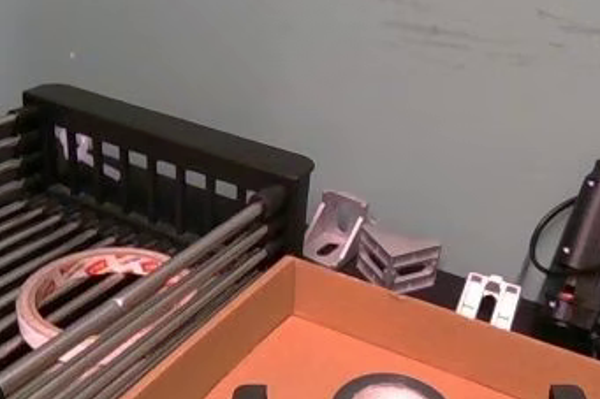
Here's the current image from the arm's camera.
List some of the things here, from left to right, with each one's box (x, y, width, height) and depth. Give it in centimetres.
- white tape roll: [16, 248, 153, 116]; 37.9 cm
- white metal bracket: [456, 272, 65, 58]; 42.5 cm

